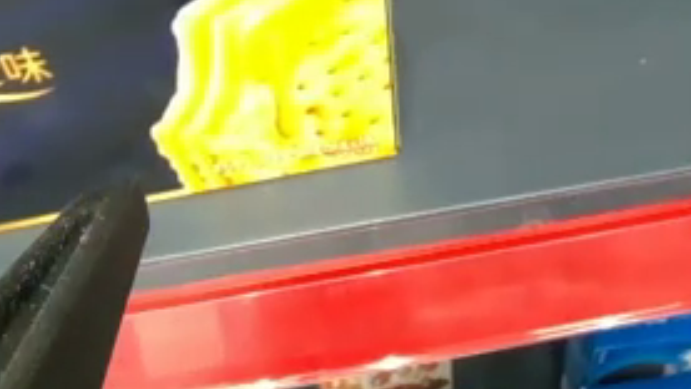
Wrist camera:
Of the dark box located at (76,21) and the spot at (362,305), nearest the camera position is the dark box located at (76,21).
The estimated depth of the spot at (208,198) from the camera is 27.0 centimeters.
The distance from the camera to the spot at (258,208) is 26.5 centimeters.
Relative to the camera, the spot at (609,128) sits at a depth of 27.5 centimeters.
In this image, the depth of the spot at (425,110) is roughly 28.8 centimeters.
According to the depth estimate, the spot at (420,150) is 27.5 centimeters from the camera.
